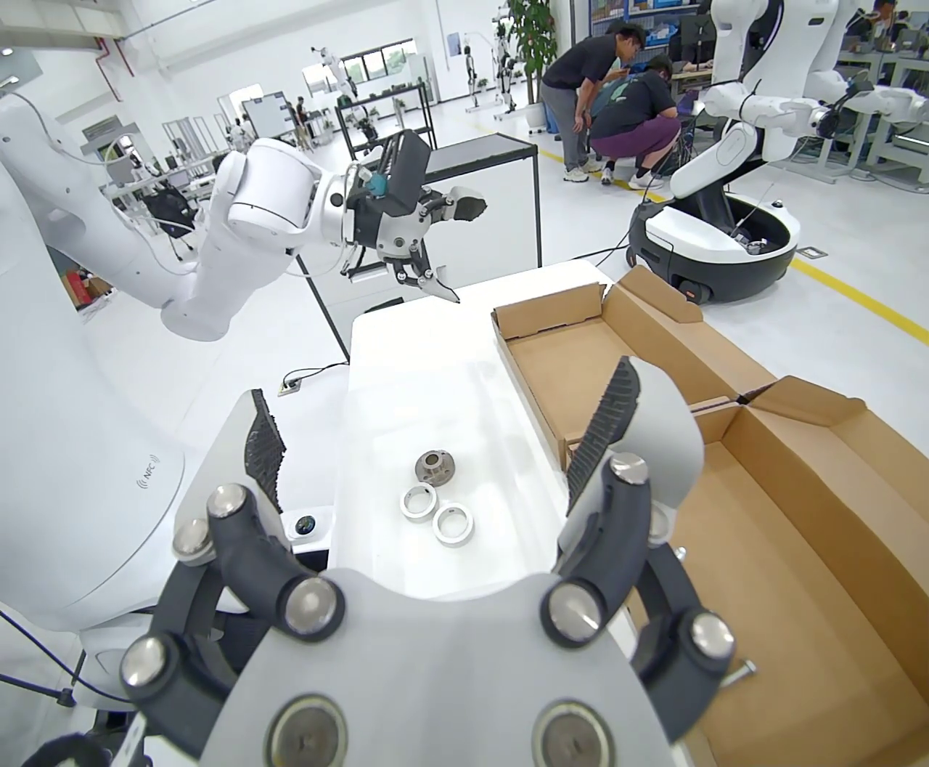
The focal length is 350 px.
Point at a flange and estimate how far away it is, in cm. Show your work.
Location: (436, 467)
Edge pixels: (417, 460), (453, 475)
Apparent size = sqrt((453 - 417)^2 + (475 - 460)^2) = 39 px
Physical size: about 5.3 cm
Distance = focal length * physical size / apparent size = 350 * 5.3 / 39 = 47.6 cm
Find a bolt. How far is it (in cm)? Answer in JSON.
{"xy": [737, 673], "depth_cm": 26.1}
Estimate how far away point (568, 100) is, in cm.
301.5
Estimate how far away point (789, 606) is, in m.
0.29
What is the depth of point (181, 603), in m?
0.07
